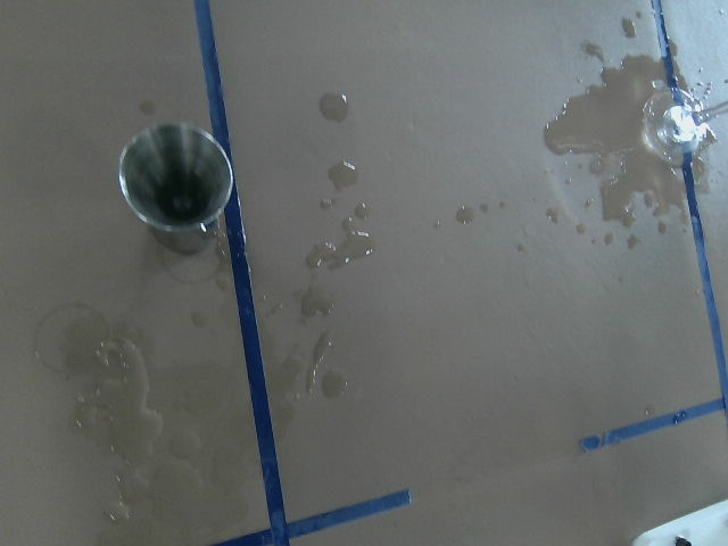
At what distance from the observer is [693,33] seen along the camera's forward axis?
487 millimetres

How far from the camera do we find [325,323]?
0.368 m

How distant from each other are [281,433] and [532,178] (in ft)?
0.901

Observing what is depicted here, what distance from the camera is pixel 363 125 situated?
1.269ft

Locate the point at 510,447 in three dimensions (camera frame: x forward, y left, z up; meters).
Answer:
(0.401, -0.110, -0.130)

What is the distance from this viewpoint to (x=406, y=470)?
0.376 meters

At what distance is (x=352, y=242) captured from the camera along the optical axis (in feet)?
1.239

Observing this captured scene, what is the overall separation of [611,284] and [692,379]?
0.114m

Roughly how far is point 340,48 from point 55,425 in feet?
1.030

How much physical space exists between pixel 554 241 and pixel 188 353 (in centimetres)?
29.0

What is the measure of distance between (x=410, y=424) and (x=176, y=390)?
16.1cm

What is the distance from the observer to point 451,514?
15.07 inches

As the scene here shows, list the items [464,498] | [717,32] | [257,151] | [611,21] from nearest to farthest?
[257,151] → [464,498] → [611,21] → [717,32]

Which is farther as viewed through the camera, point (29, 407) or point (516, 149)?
point (516, 149)

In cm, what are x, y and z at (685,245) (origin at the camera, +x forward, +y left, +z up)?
(46.5, -28.2, 2.7)

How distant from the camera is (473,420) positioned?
15.50 inches

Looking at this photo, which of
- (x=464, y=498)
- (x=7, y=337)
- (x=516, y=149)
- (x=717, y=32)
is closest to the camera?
(x=7, y=337)

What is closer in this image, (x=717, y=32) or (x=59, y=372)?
(x=59, y=372)

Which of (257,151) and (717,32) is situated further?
(717,32)

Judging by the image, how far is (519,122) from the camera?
0.425 metres

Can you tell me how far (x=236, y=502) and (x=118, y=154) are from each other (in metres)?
0.236

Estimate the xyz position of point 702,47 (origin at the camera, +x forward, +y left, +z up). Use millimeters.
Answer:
(489, -314, 213)

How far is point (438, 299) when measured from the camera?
15.49 inches
